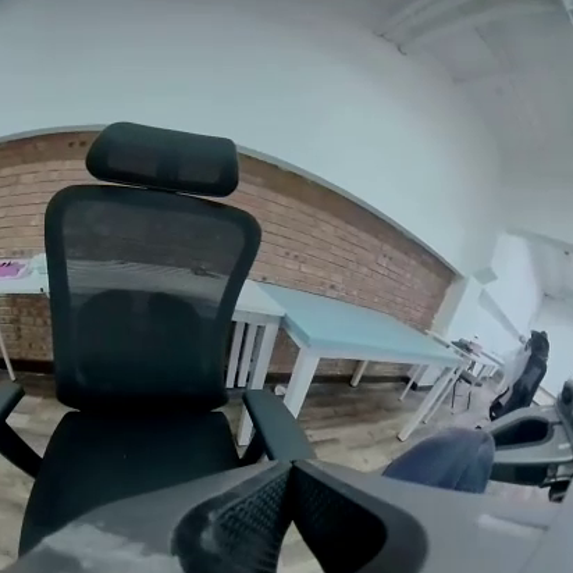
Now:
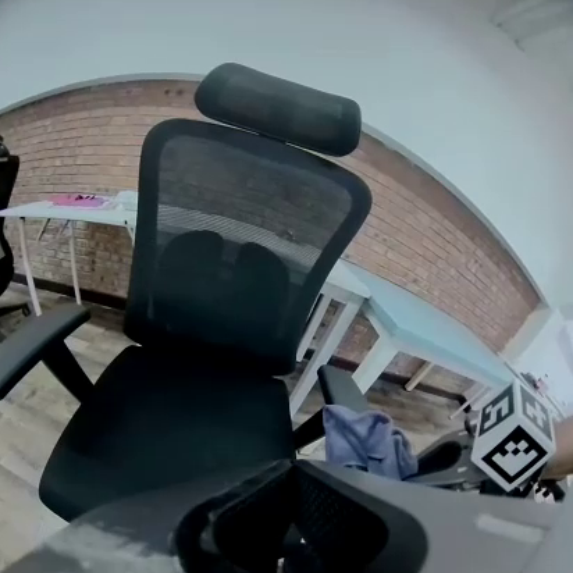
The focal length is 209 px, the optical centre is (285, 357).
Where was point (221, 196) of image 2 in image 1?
[123, 254]
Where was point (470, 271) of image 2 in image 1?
[381, 266]
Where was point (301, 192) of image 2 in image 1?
[195, 237]
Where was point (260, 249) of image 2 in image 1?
[167, 297]
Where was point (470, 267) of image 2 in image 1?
[381, 262]
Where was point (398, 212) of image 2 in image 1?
[303, 228]
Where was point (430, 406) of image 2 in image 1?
[379, 394]
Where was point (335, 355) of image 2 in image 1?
[270, 372]
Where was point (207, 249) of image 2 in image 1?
[119, 307]
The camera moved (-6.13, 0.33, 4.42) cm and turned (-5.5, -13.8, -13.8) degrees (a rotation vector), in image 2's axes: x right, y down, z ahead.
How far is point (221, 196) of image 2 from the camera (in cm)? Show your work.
Same point in image 1: (123, 254)
Lens distortion: too large to triangulate
Depth ≈ 36.4 cm
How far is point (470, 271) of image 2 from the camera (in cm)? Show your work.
Same point in image 1: (381, 266)
Lens distortion: too large to triangulate
Depth ≈ 111.9 cm
